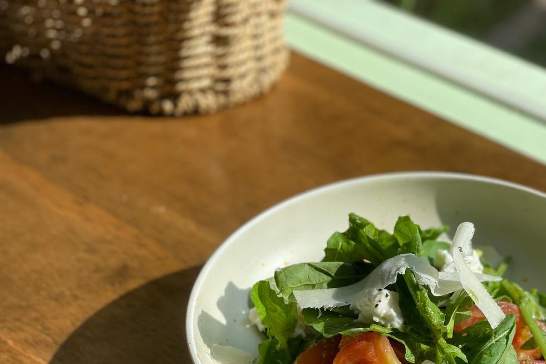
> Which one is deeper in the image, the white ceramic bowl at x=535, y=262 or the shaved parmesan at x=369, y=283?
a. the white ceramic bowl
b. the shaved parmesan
a. the white ceramic bowl
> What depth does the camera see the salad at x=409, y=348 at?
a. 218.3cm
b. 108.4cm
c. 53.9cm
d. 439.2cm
c. 53.9cm
